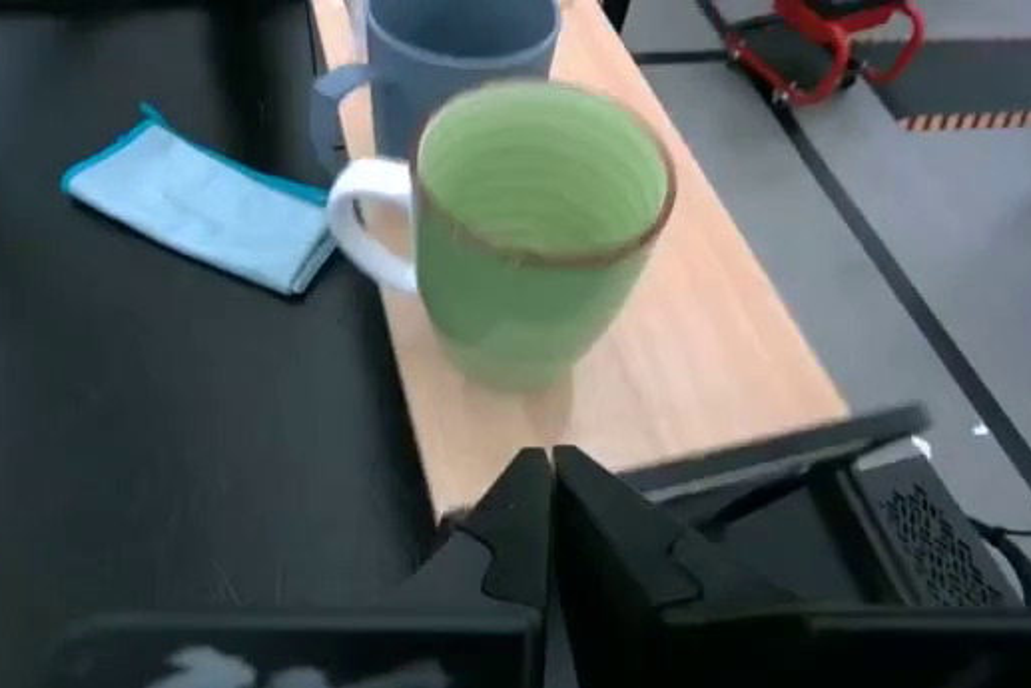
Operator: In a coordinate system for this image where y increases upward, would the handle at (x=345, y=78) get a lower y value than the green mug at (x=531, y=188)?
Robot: no
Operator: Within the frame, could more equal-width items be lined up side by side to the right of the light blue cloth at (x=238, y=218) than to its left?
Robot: yes
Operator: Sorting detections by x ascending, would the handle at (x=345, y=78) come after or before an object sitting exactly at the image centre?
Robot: before
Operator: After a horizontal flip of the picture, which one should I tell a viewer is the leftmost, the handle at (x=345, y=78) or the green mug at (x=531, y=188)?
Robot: the green mug
